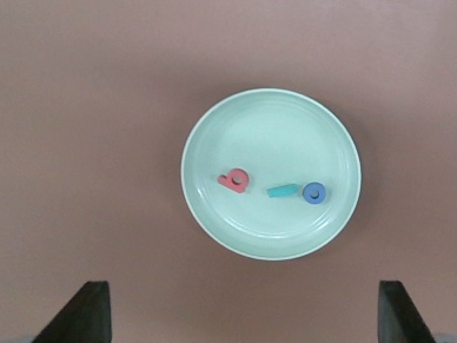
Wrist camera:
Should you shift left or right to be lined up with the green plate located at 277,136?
right
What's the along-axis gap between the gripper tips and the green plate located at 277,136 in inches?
13.8
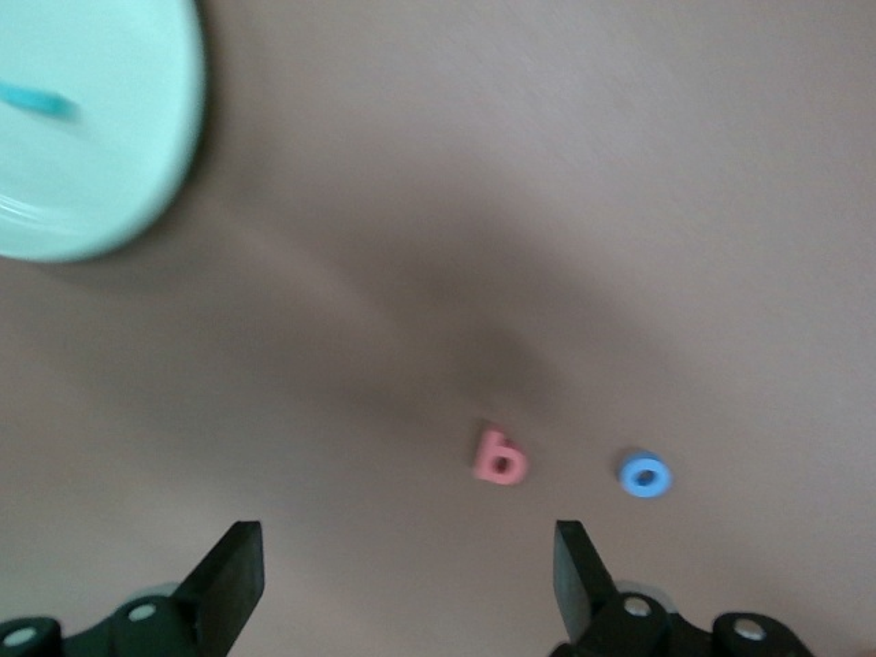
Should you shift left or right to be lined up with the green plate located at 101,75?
left
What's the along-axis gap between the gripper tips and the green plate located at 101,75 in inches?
4.0
